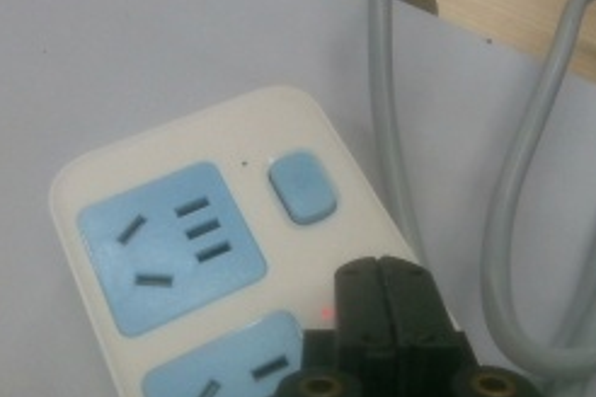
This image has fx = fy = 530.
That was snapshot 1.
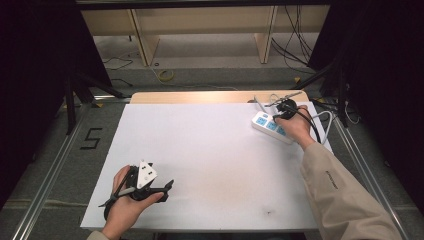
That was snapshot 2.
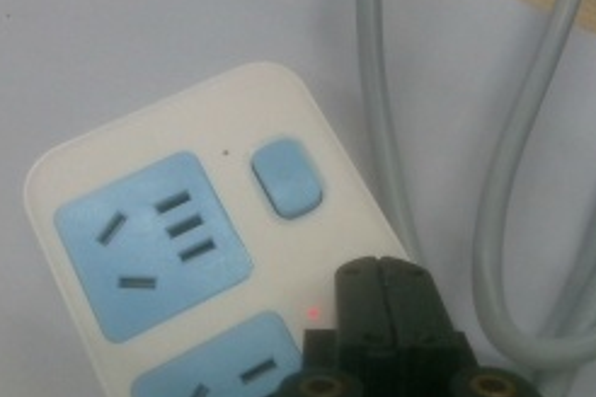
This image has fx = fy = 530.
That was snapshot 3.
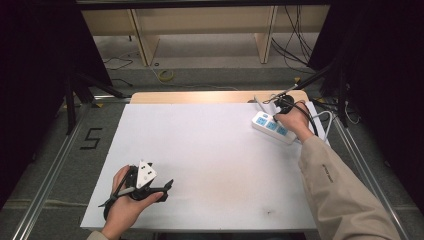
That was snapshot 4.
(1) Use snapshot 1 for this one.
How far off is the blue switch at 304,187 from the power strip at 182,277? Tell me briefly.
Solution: Approximately 3 cm.
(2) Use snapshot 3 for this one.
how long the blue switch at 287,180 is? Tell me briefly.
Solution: close to 2 cm
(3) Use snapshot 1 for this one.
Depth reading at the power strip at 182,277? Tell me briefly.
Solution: Roughly 12 cm.
